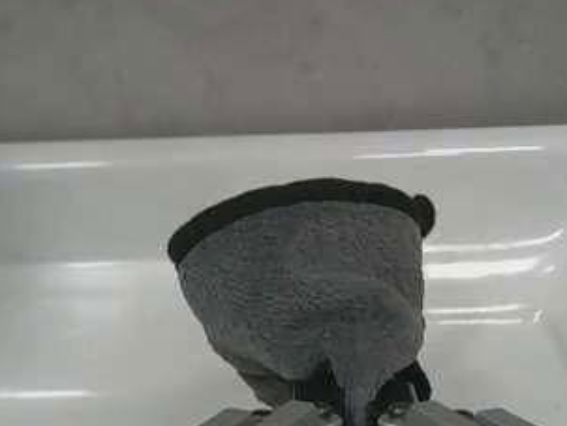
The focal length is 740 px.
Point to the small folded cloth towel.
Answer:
(308, 286)

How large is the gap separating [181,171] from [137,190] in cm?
2.7

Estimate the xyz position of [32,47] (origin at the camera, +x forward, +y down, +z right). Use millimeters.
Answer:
(390, -86, -131)

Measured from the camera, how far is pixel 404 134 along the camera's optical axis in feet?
1.329

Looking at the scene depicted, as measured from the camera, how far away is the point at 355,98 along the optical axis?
414 millimetres

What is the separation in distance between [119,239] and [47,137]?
7.0cm

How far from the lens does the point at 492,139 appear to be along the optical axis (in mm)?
404

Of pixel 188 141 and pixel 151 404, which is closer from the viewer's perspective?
pixel 151 404

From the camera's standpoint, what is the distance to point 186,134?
0.423 meters

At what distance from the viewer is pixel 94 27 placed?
38.4cm

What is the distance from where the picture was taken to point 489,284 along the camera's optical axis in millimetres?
402

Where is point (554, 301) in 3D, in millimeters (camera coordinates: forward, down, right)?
(394, 48, 148)

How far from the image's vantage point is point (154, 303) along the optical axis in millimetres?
405

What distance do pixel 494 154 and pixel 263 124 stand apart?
131 millimetres

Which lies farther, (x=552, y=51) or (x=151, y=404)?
(x=552, y=51)

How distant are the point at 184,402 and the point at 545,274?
20.8 cm

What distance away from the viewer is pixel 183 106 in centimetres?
41.3
